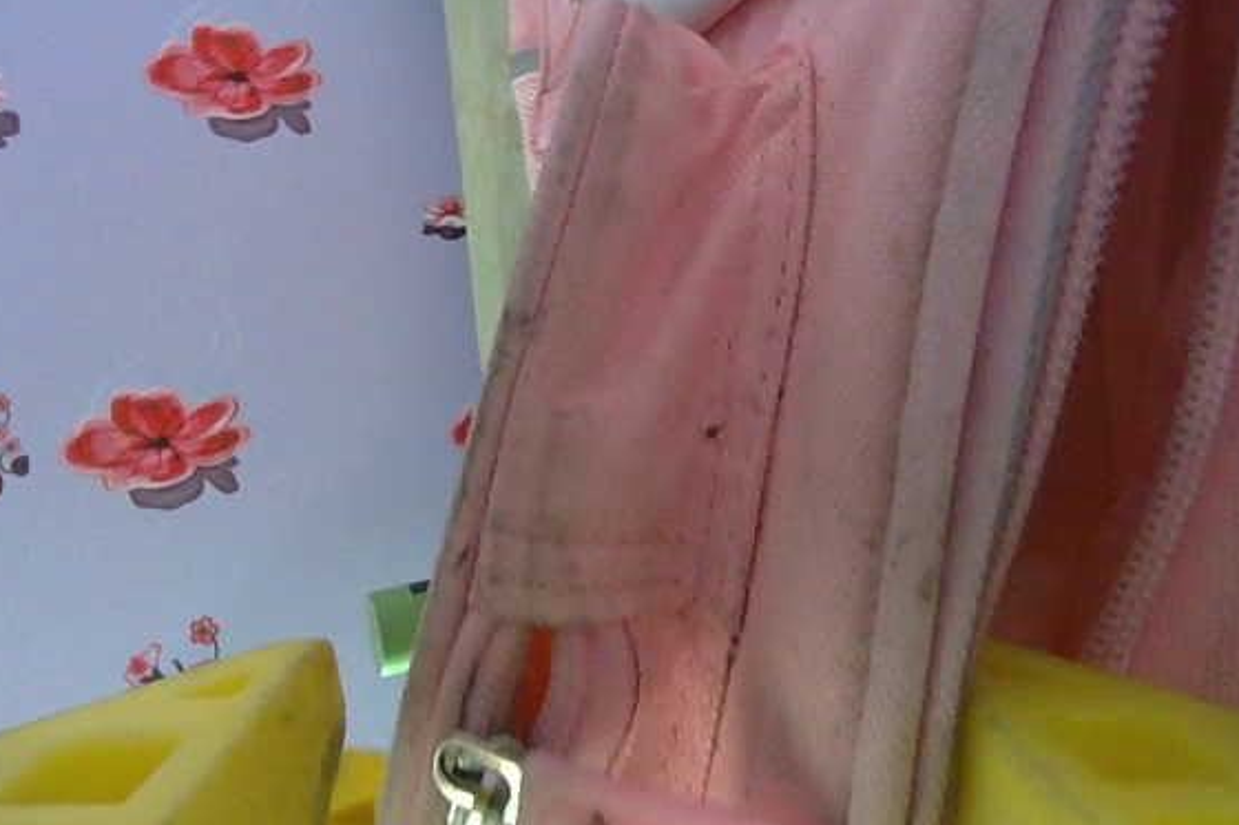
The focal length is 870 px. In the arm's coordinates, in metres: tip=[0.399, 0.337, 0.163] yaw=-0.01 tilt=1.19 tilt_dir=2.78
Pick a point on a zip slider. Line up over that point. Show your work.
Zip slider: at (476, 773)
Where the gripper would land: (608, 670)
Error right in the image ~ -0.004 m
Error up in the image ~ -0.010 m
Image right, in the arm's axes = (cos(yaw), sin(yaw)) = (cos(-0.01), sin(-0.01)) = (1.000, -0.010)
Image up, in the arm's axes = (-sin(yaw), cos(yaw)) = (0.010, 1.000)
Move = error right * image right + error up * image up = -0.004 * (1.000, -0.010) + (-0.010) * (0.010, 1.000) = (-0.004, -0.010) m
New position = tip + move = (0.399, 0.337) + (-0.004, -0.010) = (0.395, 0.327) m
Distance to move = sqrt((-0.004)**2 + (-0.010)**2) = 0.011 m
Lined up to begin with (within 0.02 m)? 0.011 < 0.02, so yes
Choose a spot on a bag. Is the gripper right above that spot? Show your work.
Bag: at (892, 352)
Where the gripper would land: (608, 670)
Error right in the image ~ 0.019 m
Error up in the image ~ 0.035 m
Image right, in the arm's axes = (cos(yaw), sin(yaw)) = (cos(-0.01), sin(-0.01)) = (1.000, -0.010)
Image up, in the arm's axes = (-sin(yaw), cos(yaw)) = (0.010, 1.000)
Move = error right * image right + error up * image up = 0.019 * (1.000, -0.010) + 0.035 * (0.010, 1.000) = (0.019, 0.035) m
New position = tip + move = (0.399, 0.337) + (0.019, 0.035) = (0.418, 0.372) m
Distance to move = sqrt(0.019**2 + 0.035**2) = 0.040 m
Lined up (within 0.02 m)? 0.040 >= 0.02, so no
